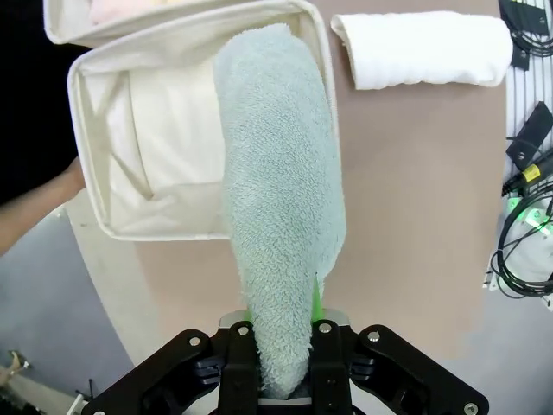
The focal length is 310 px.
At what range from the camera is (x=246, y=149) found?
142 millimetres

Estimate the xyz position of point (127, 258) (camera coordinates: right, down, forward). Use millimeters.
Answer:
(-809, 260, 1571)

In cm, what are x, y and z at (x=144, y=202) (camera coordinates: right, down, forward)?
(-17.2, -1.1, 38.9)

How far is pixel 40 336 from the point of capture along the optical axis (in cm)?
209.3

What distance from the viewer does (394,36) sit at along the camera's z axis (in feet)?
0.91

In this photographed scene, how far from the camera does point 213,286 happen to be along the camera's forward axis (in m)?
0.50

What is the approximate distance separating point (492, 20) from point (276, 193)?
0.35 meters

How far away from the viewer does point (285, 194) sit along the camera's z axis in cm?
13.4

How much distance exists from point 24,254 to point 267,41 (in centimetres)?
240.4

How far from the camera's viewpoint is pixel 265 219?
12.9cm

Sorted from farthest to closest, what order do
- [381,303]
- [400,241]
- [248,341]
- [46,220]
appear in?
[46,220]
[381,303]
[400,241]
[248,341]

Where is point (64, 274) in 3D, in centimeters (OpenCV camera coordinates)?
(-140.1, 42.0, 172.3)

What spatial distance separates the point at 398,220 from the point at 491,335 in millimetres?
847

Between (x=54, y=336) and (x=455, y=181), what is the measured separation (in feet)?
9.53

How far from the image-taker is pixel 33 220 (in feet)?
1.22

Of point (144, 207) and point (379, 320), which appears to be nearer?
point (144, 207)

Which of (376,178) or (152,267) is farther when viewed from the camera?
(152,267)

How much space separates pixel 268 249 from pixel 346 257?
355mm

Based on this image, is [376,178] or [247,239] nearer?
[247,239]

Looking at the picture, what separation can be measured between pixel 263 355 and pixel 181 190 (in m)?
0.34

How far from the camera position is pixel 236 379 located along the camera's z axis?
0.08 meters

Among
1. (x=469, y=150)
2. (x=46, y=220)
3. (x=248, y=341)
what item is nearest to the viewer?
(x=248, y=341)

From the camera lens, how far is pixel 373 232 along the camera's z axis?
439 mm
